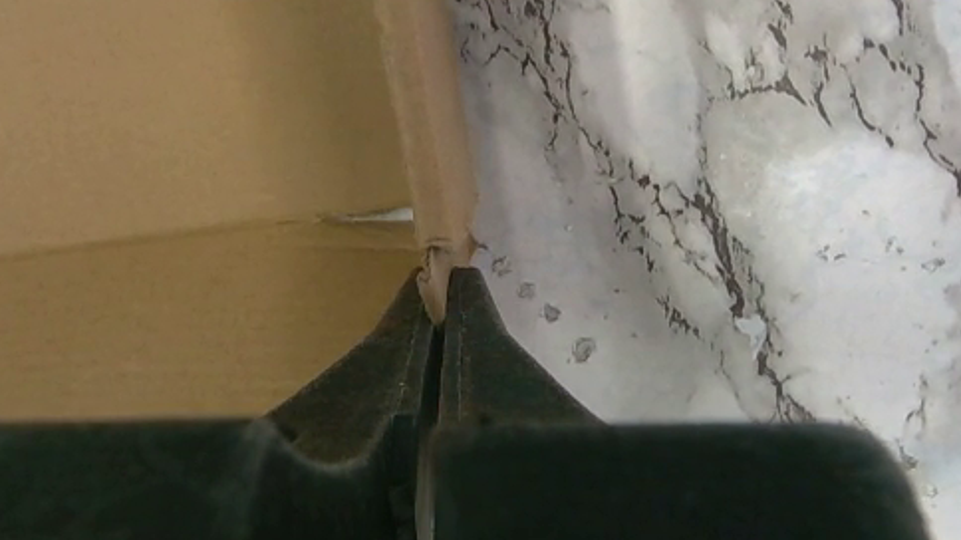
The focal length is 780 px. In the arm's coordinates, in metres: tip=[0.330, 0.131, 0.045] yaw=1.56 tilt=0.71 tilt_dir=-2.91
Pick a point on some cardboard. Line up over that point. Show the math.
Cardboard: at (147, 46)
Where the gripper would land: (489, 237)
Error right in the image: about -0.079 m
Error up in the image: about 0.046 m
Image right, in the arm's axes = (cos(yaw), sin(yaw)) = (cos(1.56), sin(1.56)) = (0.011, 1.000)
Image up, in the arm's axes = (-sin(yaw), cos(yaw)) = (-1.000, 0.011)
Move = error right * image right + error up * image up = -0.079 * (0.011, 1.000) + 0.046 * (-1.000, 0.011) = (-0.047, -0.078) m
Target = tip + move = (0.330, 0.131) + (-0.047, -0.078) = (0.283, 0.053) m
Distance to move = sqrt((-0.047)^2 + (-0.078)^2) = 0.091 m
Already lined up (within 0.02 m)? 0.091 >= 0.02, so no
